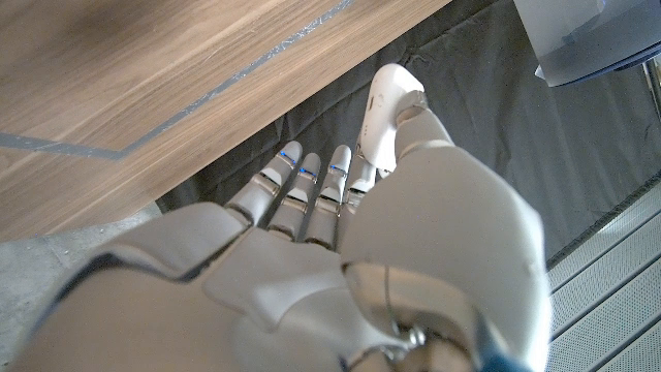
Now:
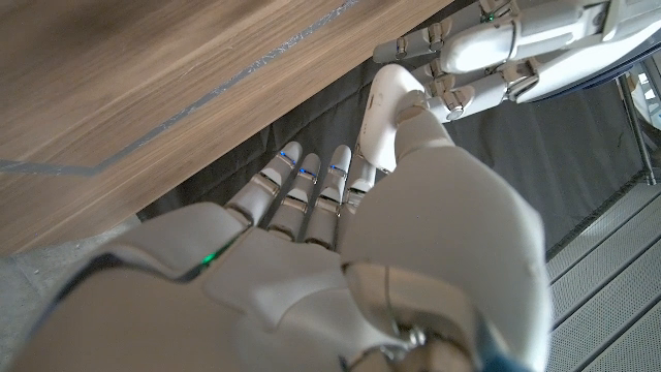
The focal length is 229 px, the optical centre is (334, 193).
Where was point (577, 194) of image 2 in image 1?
[599, 189]
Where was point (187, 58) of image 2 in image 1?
[212, 40]
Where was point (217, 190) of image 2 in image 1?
[232, 180]
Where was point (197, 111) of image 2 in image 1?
[218, 96]
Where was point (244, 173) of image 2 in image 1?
[258, 162]
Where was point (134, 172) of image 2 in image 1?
[156, 157]
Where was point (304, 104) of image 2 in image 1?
[318, 94]
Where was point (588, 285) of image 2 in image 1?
[605, 285]
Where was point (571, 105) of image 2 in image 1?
[595, 96]
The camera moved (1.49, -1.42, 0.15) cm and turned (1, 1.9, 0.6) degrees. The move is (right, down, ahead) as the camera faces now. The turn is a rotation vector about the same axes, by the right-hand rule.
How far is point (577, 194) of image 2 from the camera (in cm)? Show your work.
In image 1: (599, 189)
Lens distortion: small
Corrected for the turn = (599, 189) rotated by (-1, -1.9, -0.6) degrees = (582, 190)
Parallax in x = 582 - 577 = 5 px, too small to triangulate
Estimated depth ≈ 79.1 cm
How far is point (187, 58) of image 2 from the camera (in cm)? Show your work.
In image 1: (212, 40)
Lens distortion: small, but non-square pixels can throw off triangulation
Estimated depth ≈ 25.4 cm
